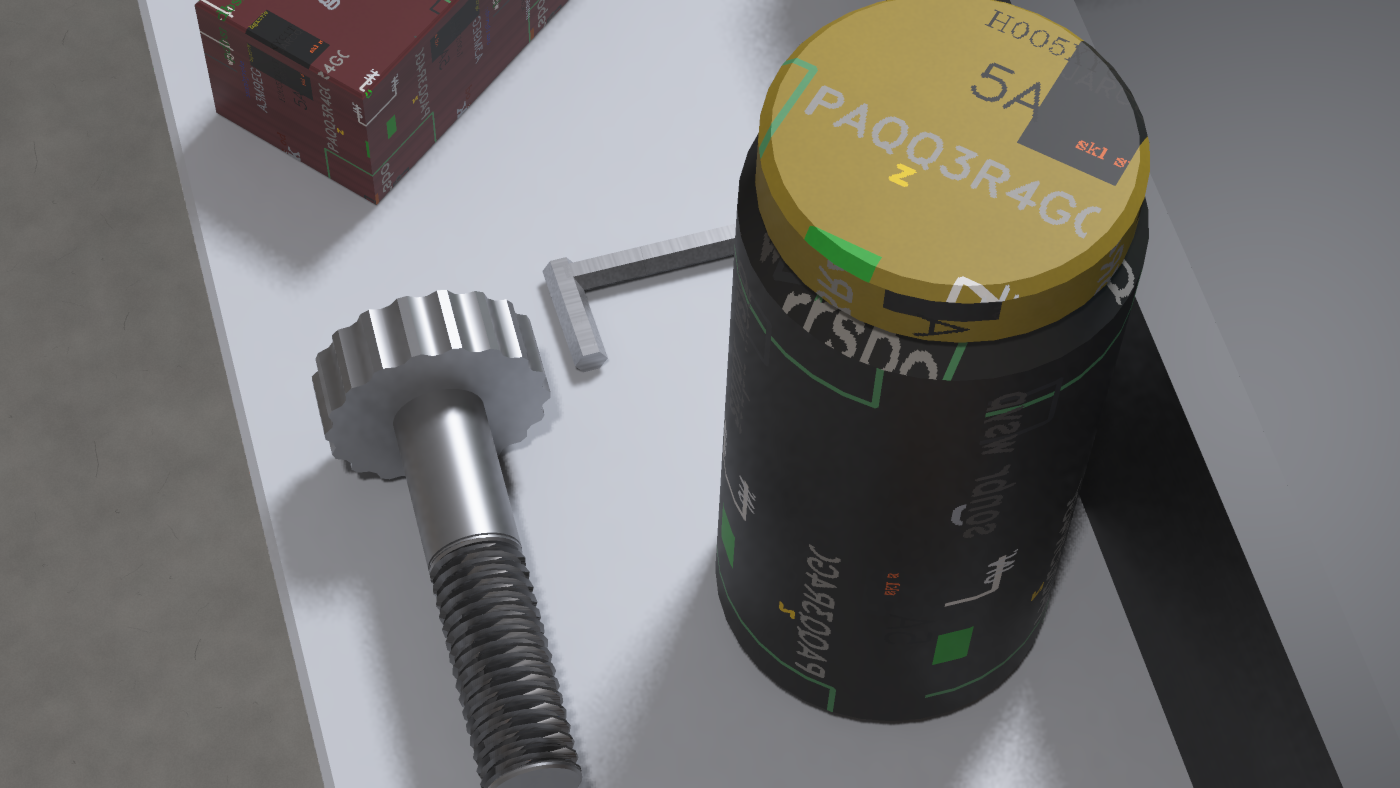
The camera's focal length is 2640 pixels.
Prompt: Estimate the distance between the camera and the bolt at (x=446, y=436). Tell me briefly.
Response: Estimated at 21.2 inches.

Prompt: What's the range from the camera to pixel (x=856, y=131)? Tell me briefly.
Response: Somewhere near 17.1 inches.

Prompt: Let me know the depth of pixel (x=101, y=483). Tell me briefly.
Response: Depth: 52.3 inches.

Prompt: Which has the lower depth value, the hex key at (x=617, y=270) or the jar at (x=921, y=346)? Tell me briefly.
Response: Going with the jar.

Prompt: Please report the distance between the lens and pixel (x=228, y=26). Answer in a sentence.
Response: The depth is 23.3 inches.

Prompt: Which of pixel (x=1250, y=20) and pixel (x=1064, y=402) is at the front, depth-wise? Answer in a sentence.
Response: I'd say pixel (x=1064, y=402).

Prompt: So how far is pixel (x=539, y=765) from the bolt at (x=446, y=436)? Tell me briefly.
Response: Straight line: 3.0 inches.

